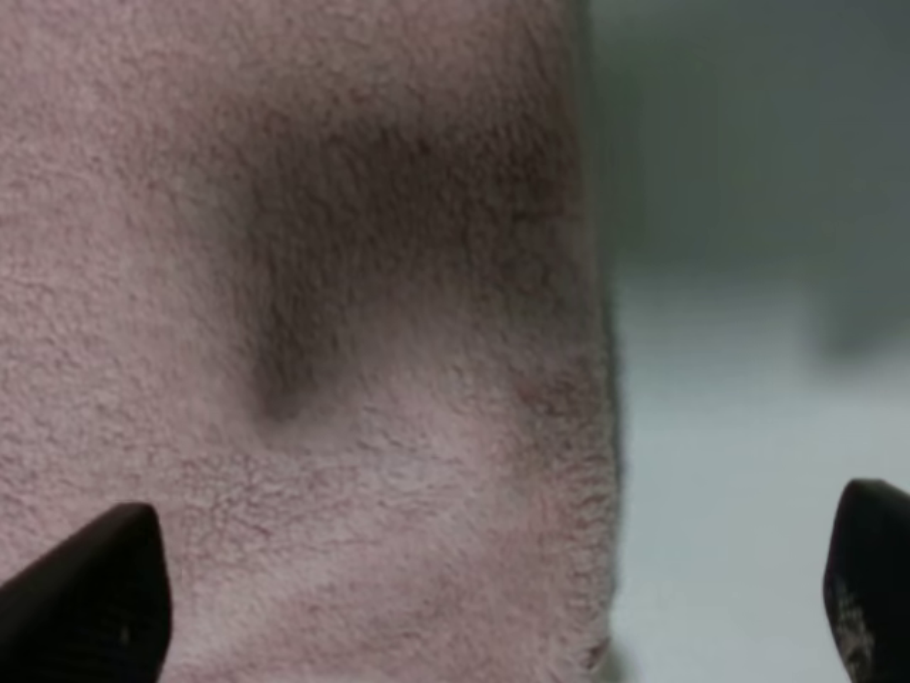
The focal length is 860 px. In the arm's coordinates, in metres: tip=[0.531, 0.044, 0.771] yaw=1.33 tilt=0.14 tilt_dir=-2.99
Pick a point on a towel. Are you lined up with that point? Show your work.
Towel: pixel (302, 320)
Spot straight below the gripper: (489, 471)
Gap right in the picture: about -0.033 m
Gap up in the picture: about 0.027 m
Picture right, in the arm's axes = (cos(yaw), sin(yaw)) = (cos(1.33), sin(1.33)) = (0.238, 0.971)
Picture up, in the arm's axes = (-sin(yaw), cos(yaw)) = (-0.971, 0.238)
Move = gap right * picture right + gap up * picture up = -0.033 * (0.238, 0.971) + 0.027 * (-0.971, 0.238) = (-0.034, -0.026) m
Goal = tip + move = (0.531, 0.044) + (-0.034, -0.026) = (0.497, 0.018) m
Distance to move = sqrt((-0.034)^2 + (-0.026)^2) = 0.043 m
Lined up (within 0.02 m)? 0.043 >= 0.02, so no
